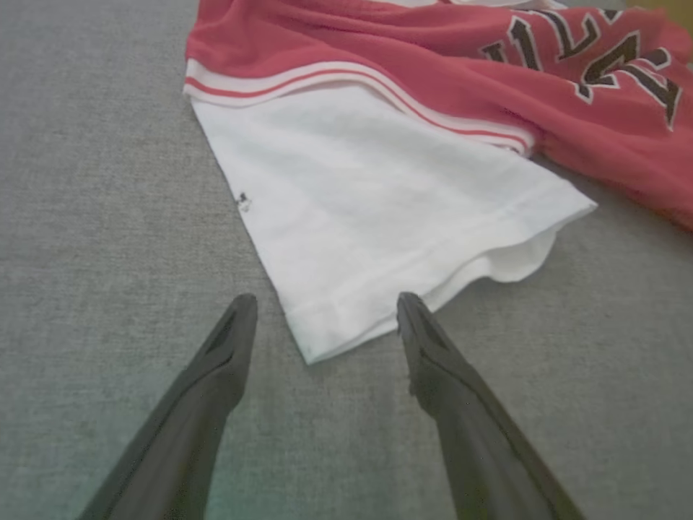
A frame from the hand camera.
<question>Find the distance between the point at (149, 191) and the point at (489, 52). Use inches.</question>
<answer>6.8 inches</answer>
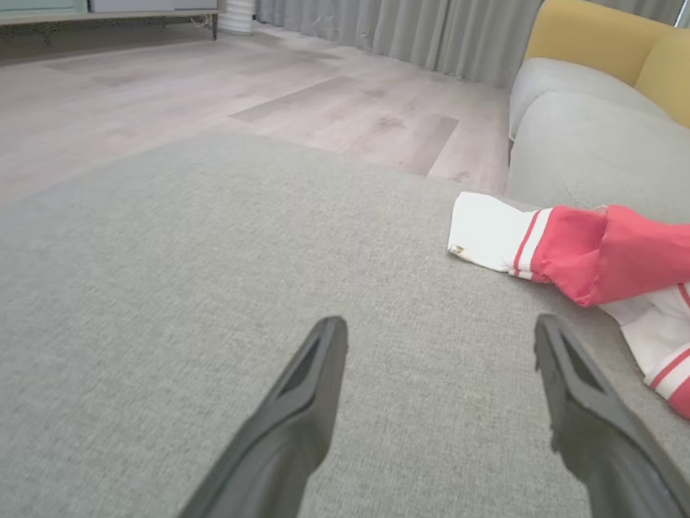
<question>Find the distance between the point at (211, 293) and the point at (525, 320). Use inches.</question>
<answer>7.2 inches</answer>
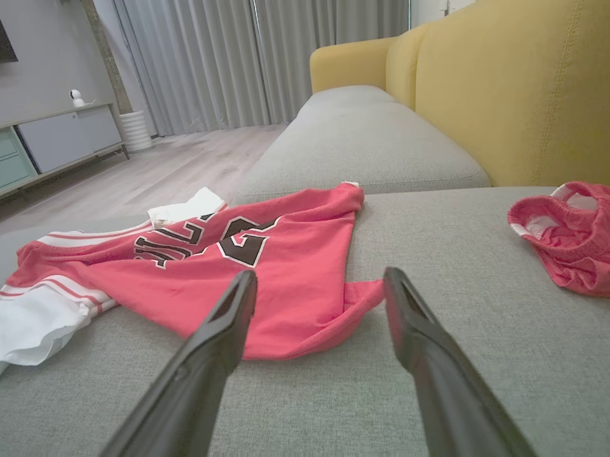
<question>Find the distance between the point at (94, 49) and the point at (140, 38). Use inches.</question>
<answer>23.1 inches</answer>
